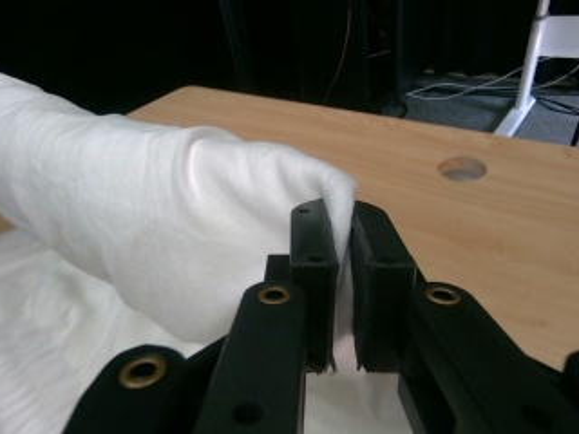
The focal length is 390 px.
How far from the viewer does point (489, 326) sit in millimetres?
63

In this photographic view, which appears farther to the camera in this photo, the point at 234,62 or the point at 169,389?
the point at 234,62

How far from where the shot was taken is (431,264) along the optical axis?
0.312 metres

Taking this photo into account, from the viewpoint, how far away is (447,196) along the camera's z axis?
378 mm

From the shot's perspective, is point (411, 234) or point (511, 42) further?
point (511, 42)

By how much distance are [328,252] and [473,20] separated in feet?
7.358

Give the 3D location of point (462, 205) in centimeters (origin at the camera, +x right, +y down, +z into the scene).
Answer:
(16.2, -1.1, 36.6)

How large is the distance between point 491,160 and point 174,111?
1.626ft

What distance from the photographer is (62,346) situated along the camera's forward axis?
0.293 m

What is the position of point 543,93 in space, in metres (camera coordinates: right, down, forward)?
(1.212, -0.591, 1.839)

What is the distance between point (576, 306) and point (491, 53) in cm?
207.5

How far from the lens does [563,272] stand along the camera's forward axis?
0.288m

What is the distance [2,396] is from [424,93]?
85.44 inches

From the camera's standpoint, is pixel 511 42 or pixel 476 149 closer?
pixel 476 149

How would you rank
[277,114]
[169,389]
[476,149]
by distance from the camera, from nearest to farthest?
[169,389] < [476,149] < [277,114]

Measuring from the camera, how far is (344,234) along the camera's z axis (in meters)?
0.096

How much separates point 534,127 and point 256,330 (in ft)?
6.227

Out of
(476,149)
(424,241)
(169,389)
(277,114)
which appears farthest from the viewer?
(277,114)

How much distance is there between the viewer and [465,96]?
195.6 cm

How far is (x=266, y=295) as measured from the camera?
0.238ft

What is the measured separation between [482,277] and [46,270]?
1.231 feet

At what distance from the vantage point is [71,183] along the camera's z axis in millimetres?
171

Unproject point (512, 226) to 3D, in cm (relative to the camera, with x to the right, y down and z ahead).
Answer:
(19.2, 0.9, 33.3)
